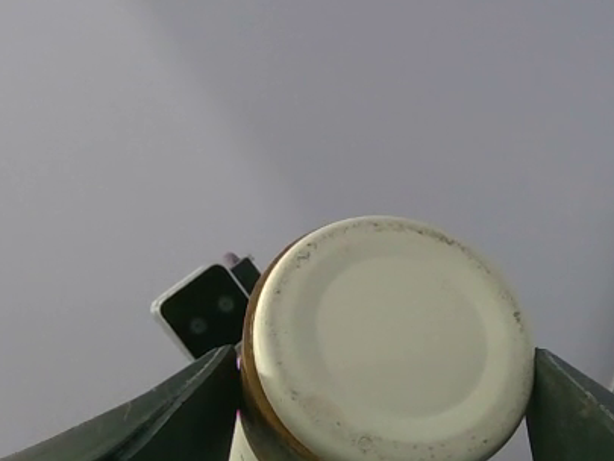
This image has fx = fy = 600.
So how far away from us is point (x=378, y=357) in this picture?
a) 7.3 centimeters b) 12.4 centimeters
b
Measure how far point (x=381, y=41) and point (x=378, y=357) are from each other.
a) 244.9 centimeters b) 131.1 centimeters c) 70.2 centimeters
c
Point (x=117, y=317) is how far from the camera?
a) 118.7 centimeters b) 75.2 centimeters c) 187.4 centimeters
b
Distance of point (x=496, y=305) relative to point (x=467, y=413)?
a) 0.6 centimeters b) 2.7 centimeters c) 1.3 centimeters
b
